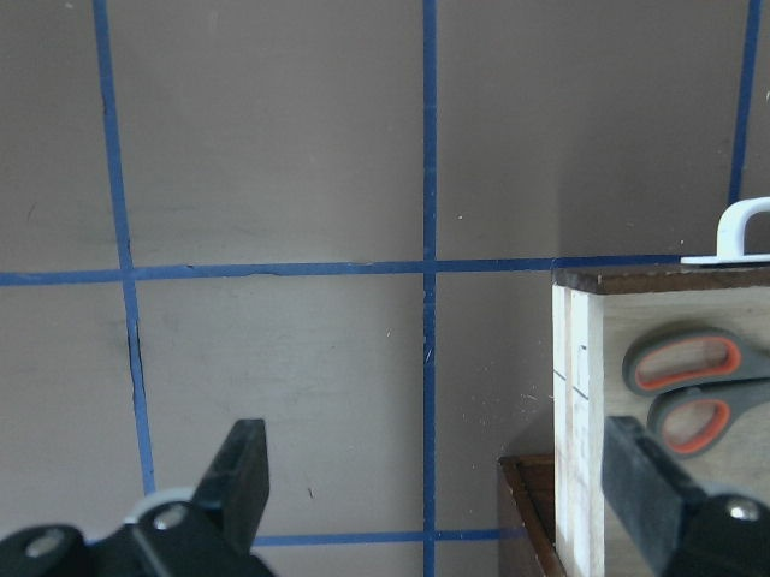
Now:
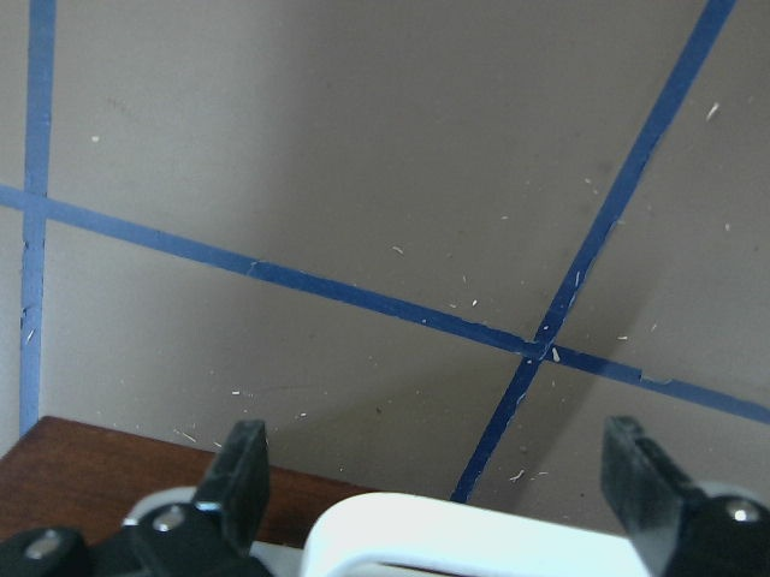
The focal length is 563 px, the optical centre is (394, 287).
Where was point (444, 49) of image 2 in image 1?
[626, 114]
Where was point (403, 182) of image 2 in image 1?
[623, 186]
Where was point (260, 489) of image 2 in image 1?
on the gripper
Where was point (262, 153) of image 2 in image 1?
[547, 196]
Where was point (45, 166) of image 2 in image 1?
[434, 242]
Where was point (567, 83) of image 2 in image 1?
[690, 109]
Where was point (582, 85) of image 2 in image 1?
[698, 107]
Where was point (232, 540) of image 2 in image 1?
on the gripper
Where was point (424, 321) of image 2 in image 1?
[657, 263]
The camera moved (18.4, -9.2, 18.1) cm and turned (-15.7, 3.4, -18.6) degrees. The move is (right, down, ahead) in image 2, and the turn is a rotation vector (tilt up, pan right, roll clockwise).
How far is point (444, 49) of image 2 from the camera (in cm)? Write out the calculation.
Same point in image 1: (626, 114)
Lens distortion: small
Without the rotation = (626, 114) rotated by (15.7, -3.4, 18.6) degrees = (684, 26)
Parallax in x = 684 - 444 = 240 px
Pixels from centre = 684 - 394 = 290 px
Depth = (focal length * move right - pixels from centre * move ahead) / parallax = (563 * 18.4 - 290 * 18.1) / 240 = (10359.2 - 5249) / 240 = 5110.2 / 240 = 21.3 cm
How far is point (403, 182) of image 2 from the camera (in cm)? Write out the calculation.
Same point in image 1: (623, 186)
Lens distortion: small
Without the rotation = (623, 186) rotated by (15.7, -3.4, 18.6) degrees = (647, 102)
Parallax in x = 647 - 403 = 244 px
Pixels from centre = 647 - 394 = 253 px
Depth = (focal length * move right - pixels from centre * move ahead) / parallax = (563 * 18.4 - 253 * 18.1) / 244 = (10359.2 - 4579.3) / 244 = 5779.9 / 244 = 23.7 cm
